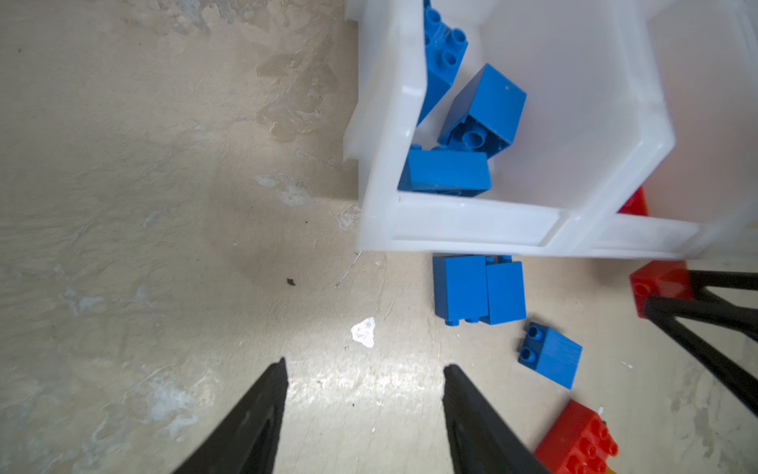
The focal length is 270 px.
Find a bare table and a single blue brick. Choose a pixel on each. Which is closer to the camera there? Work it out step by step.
Bare table: pixel (164, 246), depth ≈ 14.1 cm
Single blue brick: pixel (550, 354), depth ≈ 19.3 cm
Comparison: 14.1 < 19.3
Closer: bare table
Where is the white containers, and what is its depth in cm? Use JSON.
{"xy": [472, 223], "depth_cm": 13.4}
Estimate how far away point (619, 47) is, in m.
0.12
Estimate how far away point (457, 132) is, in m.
0.17
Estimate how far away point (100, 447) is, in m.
0.13
